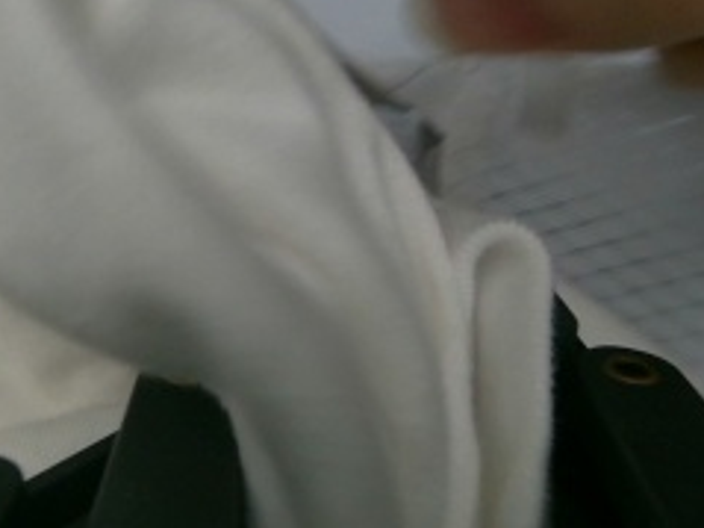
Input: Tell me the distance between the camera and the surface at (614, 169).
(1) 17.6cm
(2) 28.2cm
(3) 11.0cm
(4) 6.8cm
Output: (1) 17.6cm
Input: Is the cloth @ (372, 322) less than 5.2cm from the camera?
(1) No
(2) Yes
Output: (1) No
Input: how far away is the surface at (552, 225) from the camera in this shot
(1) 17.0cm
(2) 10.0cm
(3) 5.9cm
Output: (1) 17.0cm
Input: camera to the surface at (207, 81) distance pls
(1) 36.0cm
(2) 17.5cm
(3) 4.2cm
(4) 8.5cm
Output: (4) 8.5cm
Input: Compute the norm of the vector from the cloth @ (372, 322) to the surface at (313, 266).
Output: 1.0cm.
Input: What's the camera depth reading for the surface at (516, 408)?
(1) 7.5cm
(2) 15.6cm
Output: (1) 7.5cm
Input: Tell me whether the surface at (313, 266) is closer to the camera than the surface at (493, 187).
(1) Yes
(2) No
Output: (1) Yes
